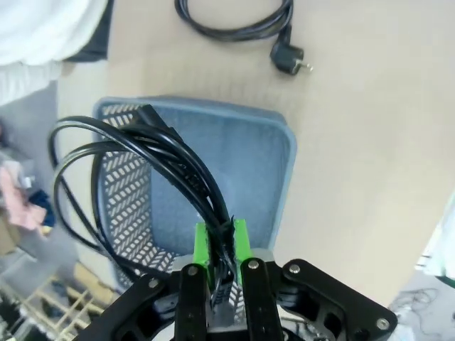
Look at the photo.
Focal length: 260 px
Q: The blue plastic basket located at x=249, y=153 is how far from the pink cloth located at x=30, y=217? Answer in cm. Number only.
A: 239.6
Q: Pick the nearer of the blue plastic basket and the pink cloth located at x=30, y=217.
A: blue plastic basket
